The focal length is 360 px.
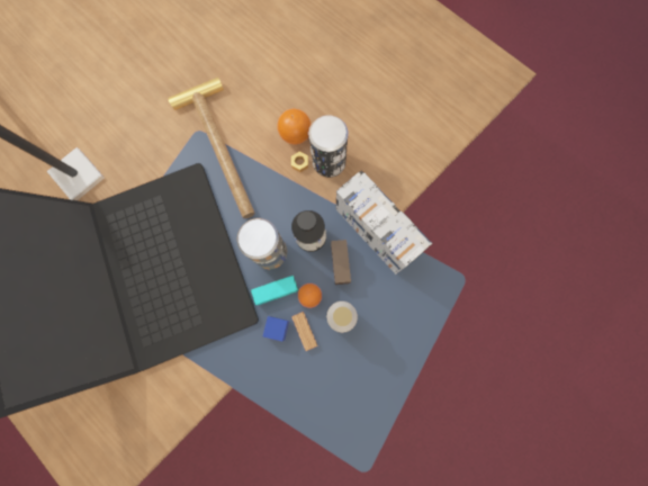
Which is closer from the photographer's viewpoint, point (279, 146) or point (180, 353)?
point (180, 353)

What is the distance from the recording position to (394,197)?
27.80 inches

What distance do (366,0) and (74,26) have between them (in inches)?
25.76

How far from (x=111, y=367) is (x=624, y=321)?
5.528 ft

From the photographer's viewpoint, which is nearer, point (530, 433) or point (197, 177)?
point (197, 177)

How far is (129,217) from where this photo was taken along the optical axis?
2.287 feet

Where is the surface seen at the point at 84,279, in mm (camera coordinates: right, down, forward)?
(-411, 63, 623)

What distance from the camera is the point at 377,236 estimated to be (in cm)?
59.4

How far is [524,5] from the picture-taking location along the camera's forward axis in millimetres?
1688

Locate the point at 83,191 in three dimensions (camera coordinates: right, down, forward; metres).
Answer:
(-0.474, -0.101, 0.715)

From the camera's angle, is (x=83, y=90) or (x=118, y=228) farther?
(x=83, y=90)

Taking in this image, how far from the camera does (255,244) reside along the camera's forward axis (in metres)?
0.567

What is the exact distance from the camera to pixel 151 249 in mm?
683

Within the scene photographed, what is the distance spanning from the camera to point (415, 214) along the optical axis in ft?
4.884

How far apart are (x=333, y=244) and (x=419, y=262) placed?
0.544 ft

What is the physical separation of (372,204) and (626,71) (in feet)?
5.733

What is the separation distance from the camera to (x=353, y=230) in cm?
69.4
